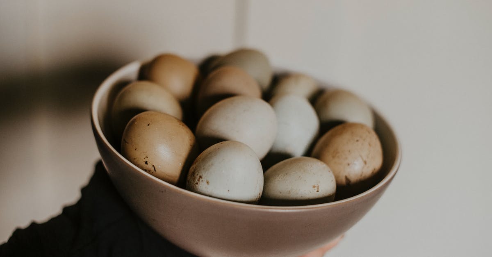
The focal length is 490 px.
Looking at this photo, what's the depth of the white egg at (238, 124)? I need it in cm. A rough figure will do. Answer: approximately 29 centimetres
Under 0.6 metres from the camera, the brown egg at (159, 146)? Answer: yes
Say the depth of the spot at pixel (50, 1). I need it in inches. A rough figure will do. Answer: approximately 16 inches
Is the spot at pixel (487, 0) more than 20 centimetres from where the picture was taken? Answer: yes
